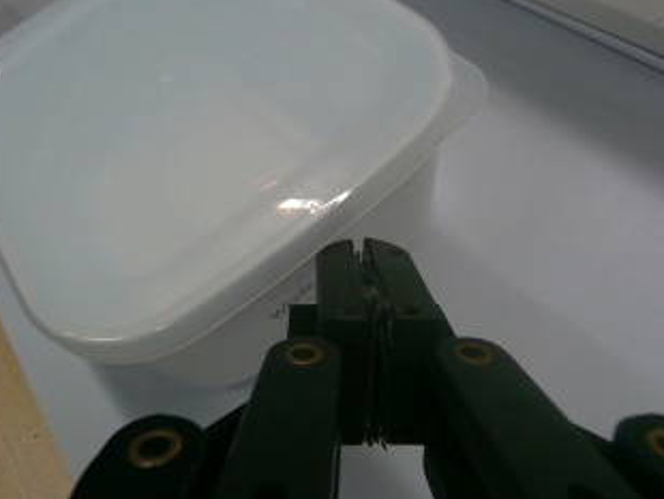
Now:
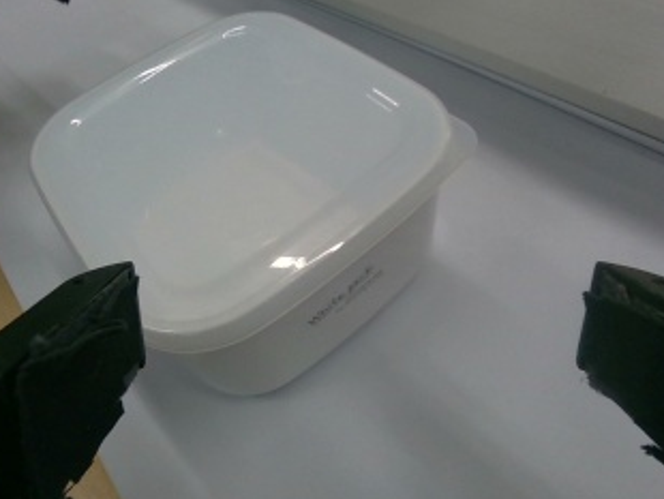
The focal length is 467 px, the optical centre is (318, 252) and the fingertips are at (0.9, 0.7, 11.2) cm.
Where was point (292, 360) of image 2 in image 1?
[260, 352]
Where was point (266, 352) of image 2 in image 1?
[227, 347]
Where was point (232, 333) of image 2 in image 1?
[169, 341]
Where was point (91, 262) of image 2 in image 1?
[12, 264]
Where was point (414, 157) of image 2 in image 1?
[405, 111]
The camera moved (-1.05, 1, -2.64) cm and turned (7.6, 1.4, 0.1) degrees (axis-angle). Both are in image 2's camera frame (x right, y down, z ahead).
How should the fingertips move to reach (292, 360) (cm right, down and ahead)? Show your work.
Same point in image 1: (260, 352)
Lens distortion: small
Without the rotation = (260, 352) rotated by (-7.6, -1.4, -0.1) degrees = (246, 420)
Parallax in y = 420 - 360 = 60 px
Pixels from centre = 420 - 252 = 168 px
Depth = (focal length * move down - pixels from centre * move ahead) / parallax = (467 * 1 - 168 * (-2.64)) / 60 = (467 - (-443.52)) / 60 = 910.52 / 60 = 15.2 cm
Right of the camera = (x - centre x) * depth / focal length = (292 - 318) * 15.2 / 467 = -0.8 cm
Down from the camera = (y - centre y) * depth / focal length = (360 - 252) * 15.2 / 467 = 3.5 cm
From the fingertips = (right, down, depth) - fingertips = (-0.8, 3.5, 15.2) - (0.9, 0.7, 11.2) = (-1.7, 2.8, 4.0) cm
Is that point where the fingertips would close? no
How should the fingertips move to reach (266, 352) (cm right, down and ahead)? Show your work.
Same point in image 1: (227, 347)
Lens distortion: small
Without the rotation = (227, 347) rotated by (-7.6, -1.4, -0.1) degrees = (212, 415)
Parallax in y = 415 - 352 = 63 px
Pixels from centre = 415 - 252 = 163 px
Depth = (focal length * move down - pixels from centre * move ahead) / parallax = (467 * 1 - 163 * (-2.64)) / 63 = (467 - (-430.32)) / 63 = 897.32 / 63 = 14.2 cm
Right of the camera = (x - centre x) * depth / focal length = (266 - 318) * 14.2 / 467 = -1.6 cm
Down from the camera = (y - centre y) * depth / focal length = (352 - 252) * 14.2 / 467 = 3.0 cm
From the fingertips = (right, down, depth) - fingertips = (-1.6, 3.0, 14.2) - (0.9, 0.7, 11.2) = (-2.5, 2.3, 3.0) cm
Is that point where the fingertips would close? no
